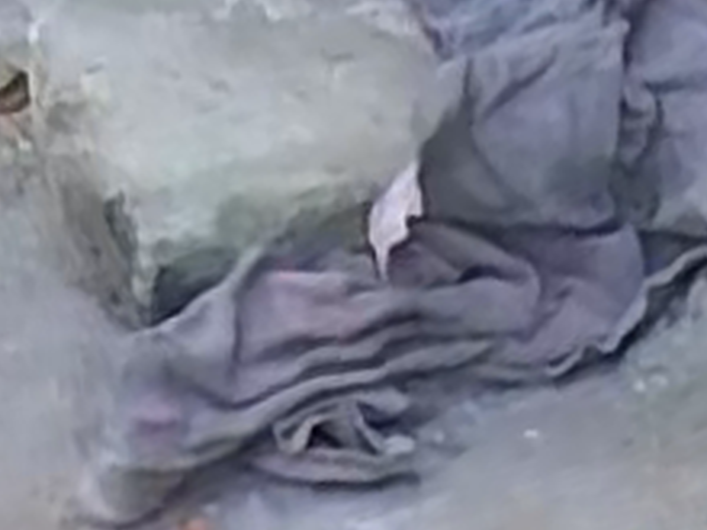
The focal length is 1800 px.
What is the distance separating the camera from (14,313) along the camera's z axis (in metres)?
0.683

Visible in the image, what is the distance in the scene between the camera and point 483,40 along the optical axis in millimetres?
650

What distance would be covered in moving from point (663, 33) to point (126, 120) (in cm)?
19.8

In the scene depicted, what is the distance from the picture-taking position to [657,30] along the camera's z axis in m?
0.653

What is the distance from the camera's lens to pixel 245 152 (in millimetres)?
634

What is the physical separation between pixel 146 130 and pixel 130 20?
0.224ft

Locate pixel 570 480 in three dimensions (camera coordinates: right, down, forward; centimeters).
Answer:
(7.0, 6.9, 58.2)

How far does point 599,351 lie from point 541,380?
0.075ft

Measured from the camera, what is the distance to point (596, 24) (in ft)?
2.113

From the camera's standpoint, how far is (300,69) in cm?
67.5

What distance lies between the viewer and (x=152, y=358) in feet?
1.918

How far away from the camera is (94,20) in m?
0.692

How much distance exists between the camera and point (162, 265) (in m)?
0.601

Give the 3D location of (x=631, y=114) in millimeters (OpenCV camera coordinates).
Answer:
(100, -54, 640)

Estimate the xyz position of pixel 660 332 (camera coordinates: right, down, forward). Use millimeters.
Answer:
(108, 24, 632)

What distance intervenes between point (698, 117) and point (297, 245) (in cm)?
15.6
